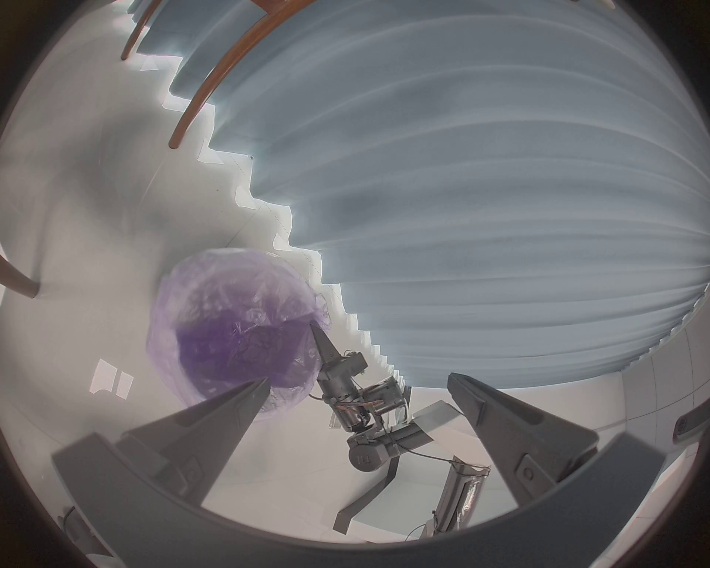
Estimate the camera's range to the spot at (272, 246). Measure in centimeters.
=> 58.7
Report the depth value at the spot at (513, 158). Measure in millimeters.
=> 290
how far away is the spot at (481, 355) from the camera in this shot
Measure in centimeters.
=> 96.0
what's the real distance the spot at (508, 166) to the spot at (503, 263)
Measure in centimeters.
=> 31.3
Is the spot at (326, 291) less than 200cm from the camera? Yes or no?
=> Yes.
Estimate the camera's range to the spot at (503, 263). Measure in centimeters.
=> 51.2
